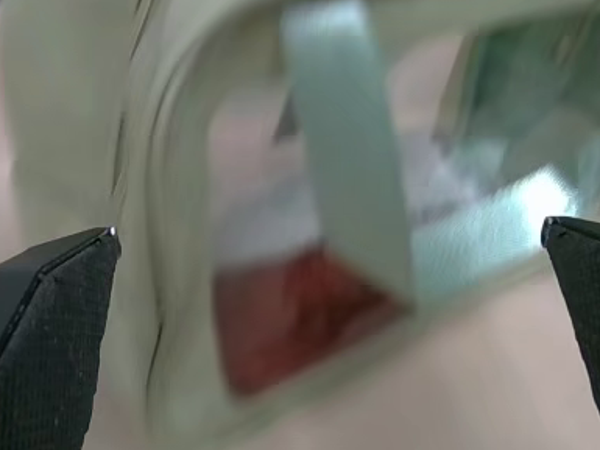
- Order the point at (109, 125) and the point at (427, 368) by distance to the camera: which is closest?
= point at (109, 125)
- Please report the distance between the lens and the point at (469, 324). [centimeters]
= 26.6
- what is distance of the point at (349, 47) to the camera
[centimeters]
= 13.7
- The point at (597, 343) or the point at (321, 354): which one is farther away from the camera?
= point at (321, 354)
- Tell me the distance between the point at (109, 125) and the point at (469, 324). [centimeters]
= 18.1
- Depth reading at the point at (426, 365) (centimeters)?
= 24.6
